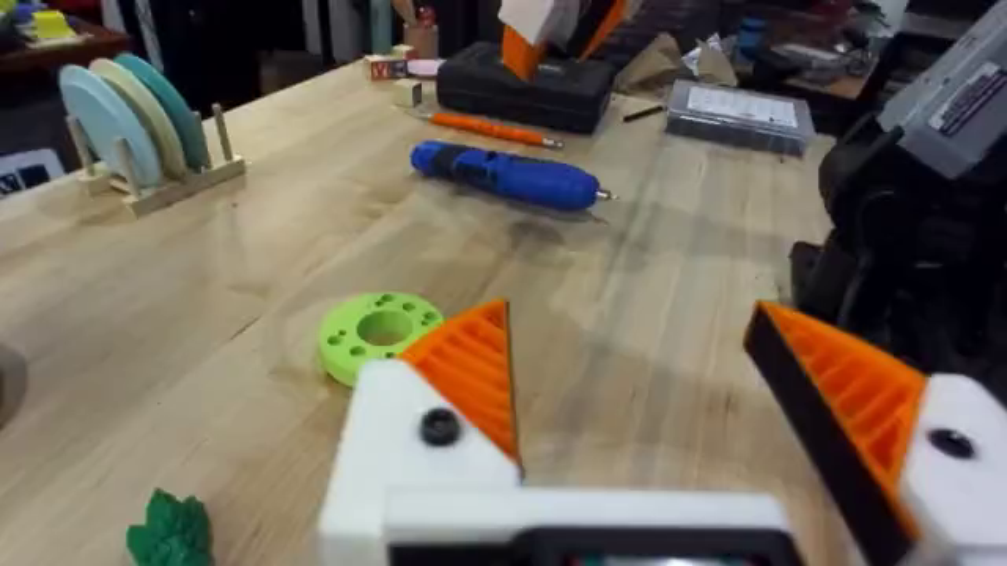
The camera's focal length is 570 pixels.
approx. length of the screwdriver at (537, 181) (m)	0.224
estimated width of the screwdriver at (537, 181) (m)	0.043
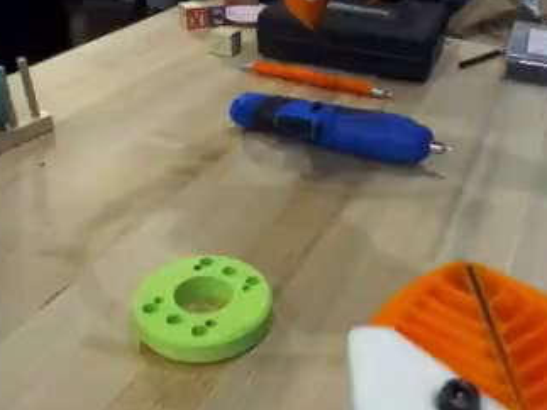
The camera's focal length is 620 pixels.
estimated width of the lime-green disc at (200, 304) (m)	0.085
